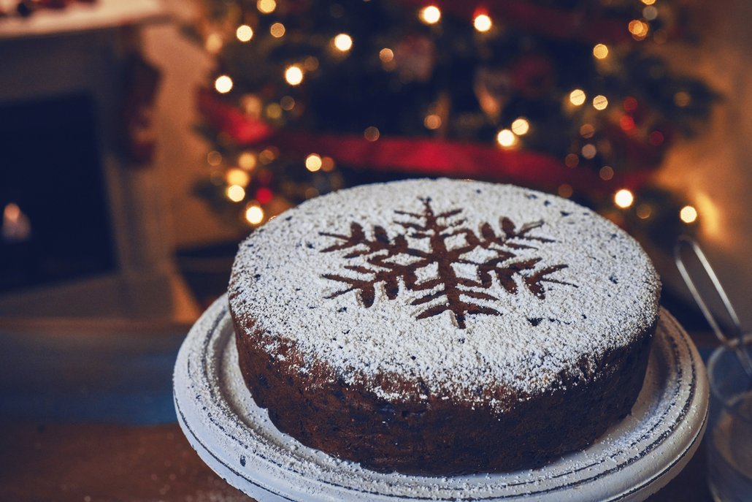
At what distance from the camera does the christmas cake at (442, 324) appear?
21.4 in
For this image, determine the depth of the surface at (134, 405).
24.1 in
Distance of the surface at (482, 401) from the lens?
20.7 in
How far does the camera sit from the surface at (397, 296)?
22.2 in
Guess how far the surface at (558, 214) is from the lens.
25.7 in
